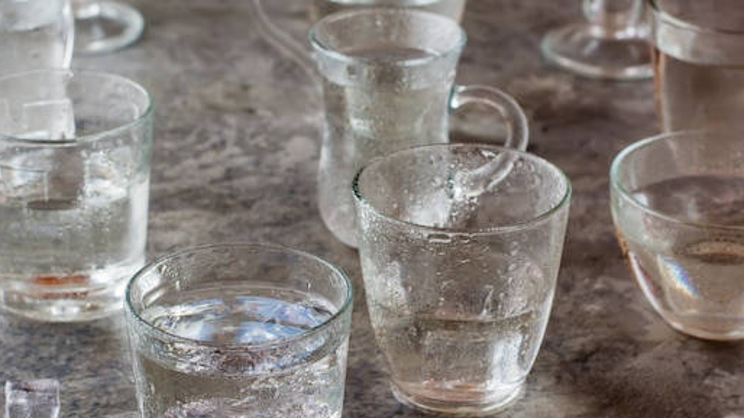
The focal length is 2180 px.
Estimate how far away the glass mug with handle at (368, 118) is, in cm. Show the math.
Endpoints: (260, 1), (338, 239)
Actual size ≈ 11.5 cm
Apparent size = √((338 - 260)² + (239 - 1)²) = 250 px
Depth = focal length × actual size / apparent size = 2180 × 11.5 / 250 = 100.3 cm
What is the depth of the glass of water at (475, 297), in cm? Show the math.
Endpoints: (461, 144), (461, 416)
Actual size ≈ 10.9 cm
Apparent size = 416 - 144 = 272 px
Depth = focal length × actual size / apparent size = 2180 × 10.9 / 272 = 87.4 cm
